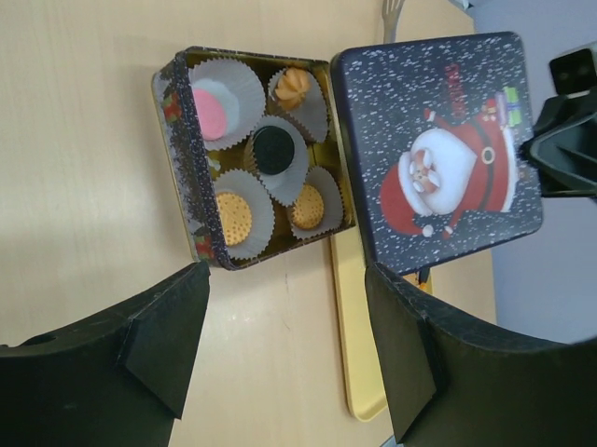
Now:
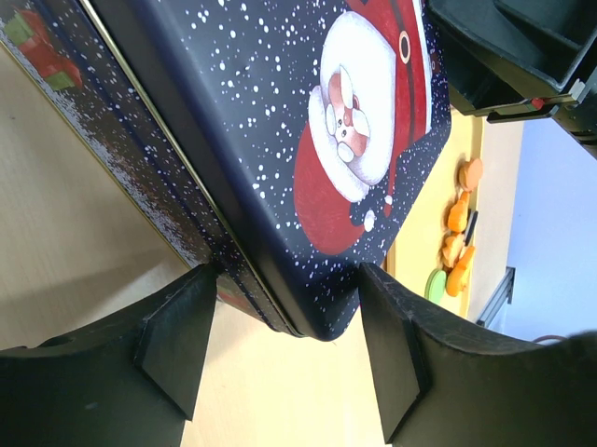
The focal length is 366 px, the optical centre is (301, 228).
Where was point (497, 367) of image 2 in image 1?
on the gripper
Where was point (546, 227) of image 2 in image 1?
[526, 292]
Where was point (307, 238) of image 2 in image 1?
moved
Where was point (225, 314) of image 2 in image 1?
hidden
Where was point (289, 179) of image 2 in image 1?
moved
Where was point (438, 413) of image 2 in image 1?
on the gripper
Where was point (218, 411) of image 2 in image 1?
hidden
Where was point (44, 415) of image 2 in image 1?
on the gripper
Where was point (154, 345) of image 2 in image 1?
on the gripper
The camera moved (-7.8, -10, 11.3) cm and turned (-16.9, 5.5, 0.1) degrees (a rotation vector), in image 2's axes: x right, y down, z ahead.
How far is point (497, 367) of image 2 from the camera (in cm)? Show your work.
In image 1: it moves with the camera, so can't triangulate
Estimated depth: about 4.7 cm
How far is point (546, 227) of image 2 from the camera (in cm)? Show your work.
In image 1: (526, 292)
Lens distortion: small
Corrected for the turn = (526, 292) rotated by (16.9, -5.5, -0.1) degrees = (479, 182)
Shift in x = 479 - 546 = -67 px
Pixels from centre = 479 - 301 = 178 px
Depth = (focal length * move right - pixels from centre * move ahead) / shift = (366 * (-7.8) - 178 * 11.3) / (-67) = (-2854.8 - 2011.4) / (-67) = -4866.2 / (-67) = 72.6 cm
